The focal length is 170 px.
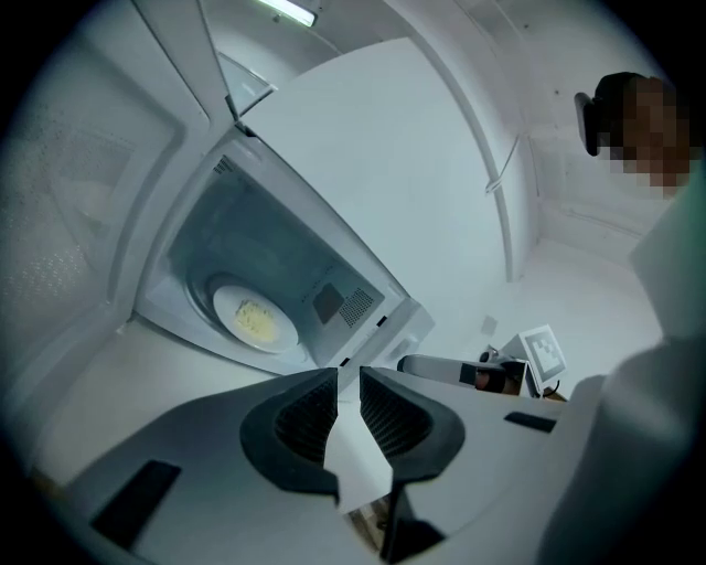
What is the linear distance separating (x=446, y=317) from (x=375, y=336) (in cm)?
108.7

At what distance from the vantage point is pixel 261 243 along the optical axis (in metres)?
0.38

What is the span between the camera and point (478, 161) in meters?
0.76

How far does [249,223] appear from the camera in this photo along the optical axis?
351 mm

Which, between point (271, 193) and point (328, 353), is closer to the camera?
point (271, 193)

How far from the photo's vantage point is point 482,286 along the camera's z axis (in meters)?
1.26

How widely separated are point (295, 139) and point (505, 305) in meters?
2.38

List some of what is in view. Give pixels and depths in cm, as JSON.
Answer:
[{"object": "plate", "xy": [257, 319], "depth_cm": 25.4}]

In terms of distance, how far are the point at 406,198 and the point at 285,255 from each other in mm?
571

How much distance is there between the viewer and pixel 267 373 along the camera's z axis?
10.05 inches

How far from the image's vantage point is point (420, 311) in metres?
0.28

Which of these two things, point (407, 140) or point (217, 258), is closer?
point (217, 258)

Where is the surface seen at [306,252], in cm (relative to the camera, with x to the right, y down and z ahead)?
(-12.5, -9.8, 44.0)

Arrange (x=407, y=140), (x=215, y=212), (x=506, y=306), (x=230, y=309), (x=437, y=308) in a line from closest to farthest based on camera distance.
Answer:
(x=230, y=309) < (x=215, y=212) < (x=407, y=140) < (x=437, y=308) < (x=506, y=306)

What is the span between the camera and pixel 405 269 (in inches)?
31.74

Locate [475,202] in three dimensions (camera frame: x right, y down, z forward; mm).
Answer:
(795, -553, 865)

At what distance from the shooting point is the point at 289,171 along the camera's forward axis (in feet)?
0.46

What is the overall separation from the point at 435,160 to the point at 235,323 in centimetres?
98.0
